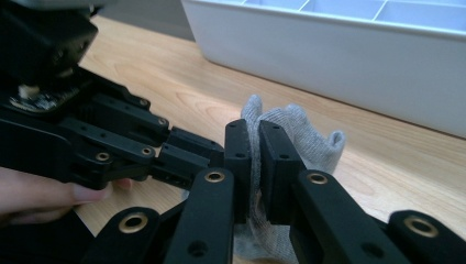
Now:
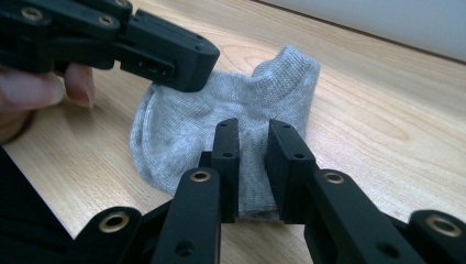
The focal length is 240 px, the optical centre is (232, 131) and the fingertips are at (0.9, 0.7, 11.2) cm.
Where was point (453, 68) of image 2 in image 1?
[411, 131]
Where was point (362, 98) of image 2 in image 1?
[340, 161]
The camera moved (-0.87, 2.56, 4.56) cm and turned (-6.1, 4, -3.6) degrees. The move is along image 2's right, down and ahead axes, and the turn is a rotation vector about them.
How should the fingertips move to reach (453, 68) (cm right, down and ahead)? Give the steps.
Match in image 1: (411, 131)
Lens distortion: small
With the camera's turn undone = (411, 131) rotated by (6.1, -4, 3.6) degrees = (387, 116)
Shift in x = 387 − 453 = -66 px
Pixels from centre = 387 − 232 = 155 px
Depth = (focal length × move right − pixels from centre × move ahead) / shift = (240 × (-0.87) − 155 × 4.56) / (-66) = (-208.8 − 706.8) / (-66) = -915.6 / (-66) = 13.9 cm
Right of the camera = (x − centre x) × depth / focal length = (453 − 232) × 13.9 / 240 = 12.8 cm
Down from the camera = (y − centre y) × depth / focal length = (68 − 131) × 13.9 / 240 = -3.6 cm
Offset = (right, down, depth) − fingertips = (12.8, -3.6, 13.9) − (0.9, 0.7, 11.2) = (11.9, -4.3, 2.7) cm
Is that point where the fingertips would close? no
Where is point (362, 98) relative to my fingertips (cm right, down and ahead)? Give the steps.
Match in image 1: (340, 161)
Lens distortion: small
With the camera's turn undone = (340, 161) rotated by (6.1, -4, 3.6) degrees = (318, 141)
Shift in x = 318 − 362 = -44 px
Pixels from centre = 318 − 232 = 86 px
Depth = (focal length × move right − pixels from centre × move ahead) / shift = (240 × (-0.87) − 86 × 4.56) / (-44) = (-208.8 − 392.16) / (-44) = -600.96 / (-44) = 13.7 cm
Right of the camera = (x − centre x) × depth / focal length = (362 − 232) × 13.7 / 240 = 7.4 cm
Down from the camera = (y − centre y) × depth / focal length = (98 − 131) × 13.7 / 240 = -1.9 cm
Offset = (right, down, depth) − fingertips = (7.4, -1.9, 13.7) − (0.9, 0.7, 11.2) = (6.5, -2.6, 2.5) cm
Is that point where the fingertips would close? no
